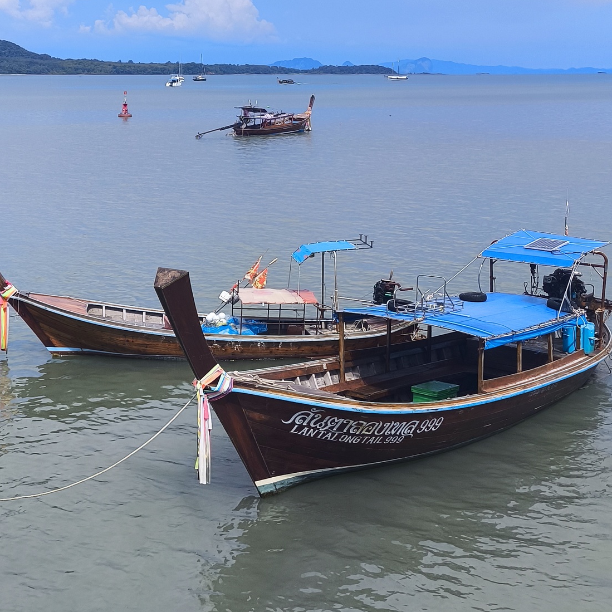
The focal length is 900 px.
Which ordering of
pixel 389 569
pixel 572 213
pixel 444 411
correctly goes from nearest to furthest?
pixel 389 569 → pixel 444 411 → pixel 572 213

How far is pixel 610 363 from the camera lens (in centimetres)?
2329

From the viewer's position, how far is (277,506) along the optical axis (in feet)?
50.4

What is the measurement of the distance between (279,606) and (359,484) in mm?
3771

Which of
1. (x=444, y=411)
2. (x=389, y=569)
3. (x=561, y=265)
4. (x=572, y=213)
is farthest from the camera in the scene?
(x=572, y=213)

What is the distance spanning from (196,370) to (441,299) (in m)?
7.43

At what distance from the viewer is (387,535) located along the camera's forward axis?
14.7 metres

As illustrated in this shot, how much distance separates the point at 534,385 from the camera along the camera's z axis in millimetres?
18496

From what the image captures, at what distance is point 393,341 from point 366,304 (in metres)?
3.12

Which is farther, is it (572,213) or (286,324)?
(572,213)

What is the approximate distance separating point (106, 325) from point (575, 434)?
1057 cm

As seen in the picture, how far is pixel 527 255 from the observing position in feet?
68.4

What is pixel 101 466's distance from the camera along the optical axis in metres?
16.6

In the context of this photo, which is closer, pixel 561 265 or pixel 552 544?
pixel 552 544

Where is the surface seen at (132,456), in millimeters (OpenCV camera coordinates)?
(-3282, 2818, 17063)

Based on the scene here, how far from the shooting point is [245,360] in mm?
21760

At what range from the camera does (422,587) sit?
44.3ft

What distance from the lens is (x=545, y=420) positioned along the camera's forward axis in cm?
1978

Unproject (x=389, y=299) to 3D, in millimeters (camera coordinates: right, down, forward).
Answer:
(1720, -159, 19084)

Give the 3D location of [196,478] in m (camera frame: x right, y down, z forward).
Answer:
(-1.96, 3.06, 16.31)

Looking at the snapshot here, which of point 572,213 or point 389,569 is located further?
point 572,213

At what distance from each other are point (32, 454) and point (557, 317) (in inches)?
434

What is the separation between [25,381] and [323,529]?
29.6 feet
